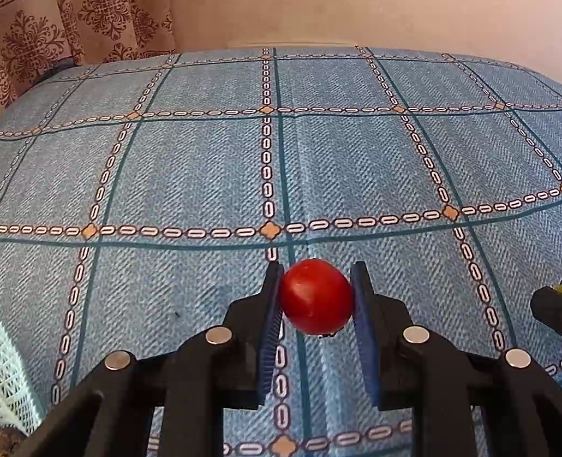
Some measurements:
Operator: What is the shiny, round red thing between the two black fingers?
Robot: It looks like a small tomato.
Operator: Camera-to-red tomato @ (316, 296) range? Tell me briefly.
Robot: About 0.108 metres.
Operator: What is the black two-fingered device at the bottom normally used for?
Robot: It is a gripper, used for grasping and holding objects.
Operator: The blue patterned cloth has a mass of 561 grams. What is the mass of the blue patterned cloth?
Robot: The blue patterned cloth has a mass of 561 grams.
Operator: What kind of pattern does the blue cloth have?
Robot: It has a grid of chain-like lines and teal stripes, with small orange diamonds where they cross.
